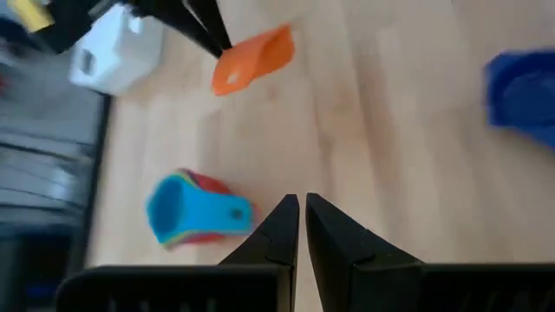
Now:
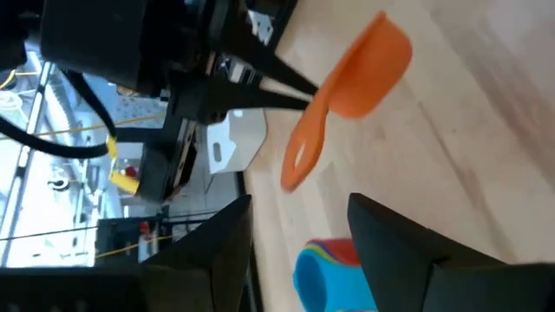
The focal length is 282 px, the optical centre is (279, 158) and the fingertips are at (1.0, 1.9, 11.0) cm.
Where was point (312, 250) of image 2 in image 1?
[180, 176]
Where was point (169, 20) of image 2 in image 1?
out of view
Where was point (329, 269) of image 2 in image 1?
[191, 193]
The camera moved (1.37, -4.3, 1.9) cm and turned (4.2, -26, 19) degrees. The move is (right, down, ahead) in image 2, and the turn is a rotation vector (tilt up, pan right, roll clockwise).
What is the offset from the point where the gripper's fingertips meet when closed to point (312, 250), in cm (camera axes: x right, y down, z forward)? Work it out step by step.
Same point in image 1: (180, 176)
Lens distortion: small
Corrected for the turn = (180, 176) rotated by (-4.2, 26, -19) degrees = (324, 205)
Disparity in y = 205 − 250 = -45 px
Pixels from centre = 205 − 158 = 47 px
Depth = (focal length × move down − pixels from centre × move ahead) / disparity = (282 × (-4.3) − 47 × 1.9) / (-45) = (-1212.6 − 89.3) / (-45) = -1301.9 / (-45) = 28.9 cm
Right of the camera = (x − centre x) × depth / focal length = (312 − 279) × 28.9 / 282 = 3.4 cm
Down from the camera = (y − centre y) × depth / focal length = (250 − 158) × 28.9 / 282 = 9.4 cm
From the fingertips = (right, down, depth) − fingertips = (3.4, 9.4, 28.9) − (1.0, 1.9, 11.0) = (2.4, 7.5, 17.9) cm
Would the fingertips close on that exact spot? no
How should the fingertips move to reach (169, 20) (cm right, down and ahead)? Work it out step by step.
Same point in image 1: out of view, so can't triangulate
Estimated depth ≈ 14.7 cm
Right of the camera = (x − centre x) × depth / focal length = (169 − 279) × 14.7 / 282 = -5.7 cm
Down from the camera = (y − centre y) × depth / focal length = (20 − 158) × 14.7 / 282 = -7.2 cm
From the fingertips = (right, down, depth) − fingertips = (-5.7, -7.2, 14.7) − (1.0, 1.9, 11.0) = (-6.7, -9.1, 3.7) cm
Would the fingertips close on that exact spot? no
